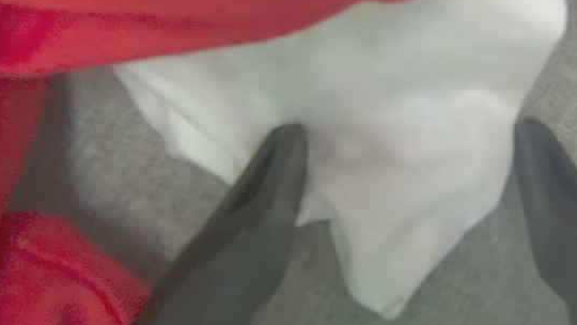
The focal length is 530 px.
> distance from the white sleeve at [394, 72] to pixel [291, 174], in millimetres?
25 mm
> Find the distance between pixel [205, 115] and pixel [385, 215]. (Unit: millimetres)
37 mm
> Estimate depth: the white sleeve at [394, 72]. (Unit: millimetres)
91 mm
